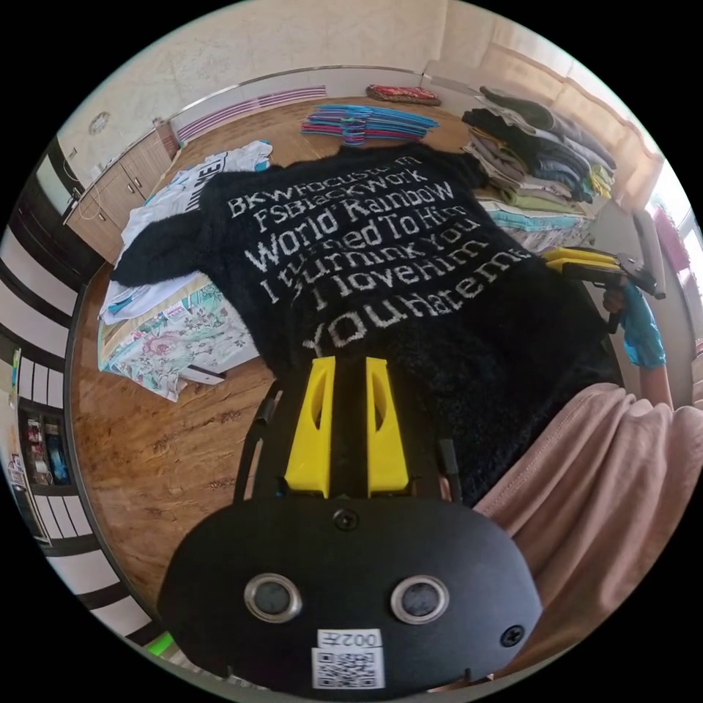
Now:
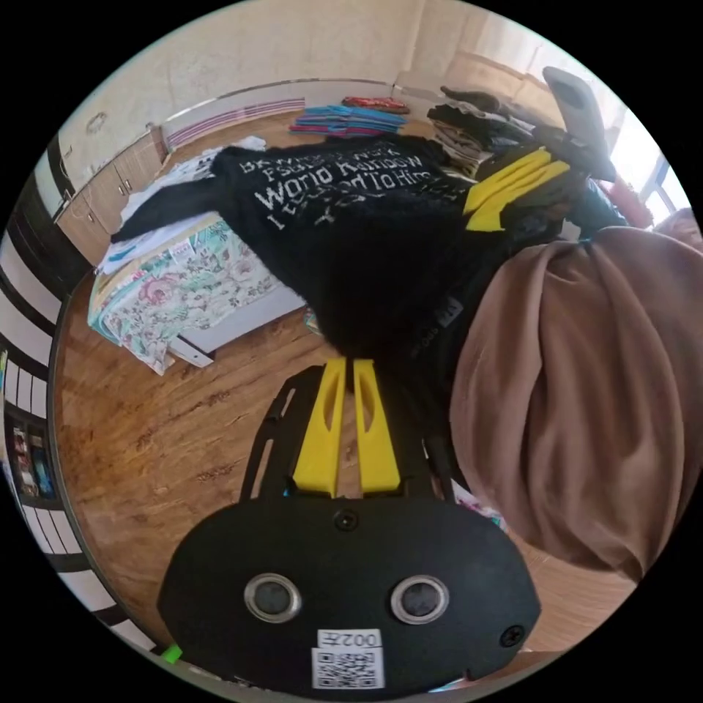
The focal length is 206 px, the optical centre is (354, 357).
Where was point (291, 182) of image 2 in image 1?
[287, 235]
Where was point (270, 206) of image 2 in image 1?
[263, 268]
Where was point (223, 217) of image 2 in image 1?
[212, 281]
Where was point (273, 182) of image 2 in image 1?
[265, 234]
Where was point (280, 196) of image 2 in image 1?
[274, 255]
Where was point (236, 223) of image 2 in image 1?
[227, 291]
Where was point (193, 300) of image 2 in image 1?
[198, 347]
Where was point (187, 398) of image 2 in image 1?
[200, 412]
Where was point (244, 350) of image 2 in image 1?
[255, 371]
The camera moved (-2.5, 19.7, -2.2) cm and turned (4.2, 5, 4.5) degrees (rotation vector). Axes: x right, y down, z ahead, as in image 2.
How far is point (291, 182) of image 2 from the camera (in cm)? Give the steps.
Same point in image 1: (287, 235)
Lens distortion: too large to triangulate
Depth ~ 33.3 cm
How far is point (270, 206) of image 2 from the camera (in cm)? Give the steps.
Same point in image 1: (263, 268)
Lens distortion: too large to triangulate
Depth ~ 34.0 cm
